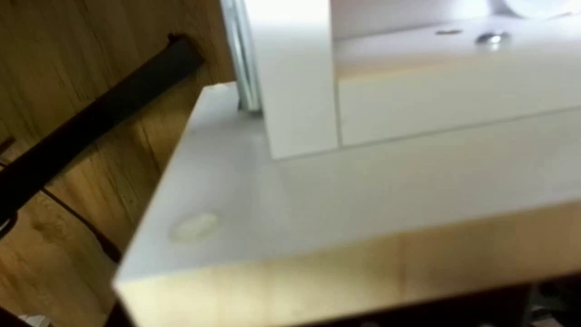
depth check: point (x=28, y=120) vs point (x=23, y=293), which is farther
Answer: Of point (x=28, y=120) and point (x=23, y=293), the one sitting further away is point (x=23, y=293).
depth check: point (x=67, y=108) vs point (x=32, y=286), which is farther
Answer: Of point (x=67, y=108) and point (x=32, y=286), the one sitting further away is point (x=32, y=286).
Guess how far point (x=72, y=211) is from the lens. No need to be exact.
Answer: The depth of point (x=72, y=211) is 96 centimeters.
Please compute the straight-line distance between point (x=28, y=120) and point (x=67, y=108). No need to be exact.
Answer: From point (x=28, y=120) to point (x=67, y=108) it is 11 centimeters.
What's the camera's distance to point (x=134, y=161)? No need to be exact.
Answer: From where the picture was taken, point (x=134, y=161) is about 93 centimeters away.
What is the direct line distance between point (x=32, y=286) and point (x=72, y=211)? No need to be exact.
Answer: A straight line from point (x=32, y=286) to point (x=72, y=211) would be 32 centimeters long.
Say the depth of point (x=39, y=268). No need to be exact.
Answer: In this image, the depth of point (x=39, y=268) is roughly 103 centimeters.
Tell me the distance between point (x=134, y=161) and point (x=39, y=268). No need to be exact.
Answer: Taking depth into account, point (x=134, y=161) and point (x=39, y=268) are 48 centimeters apart.
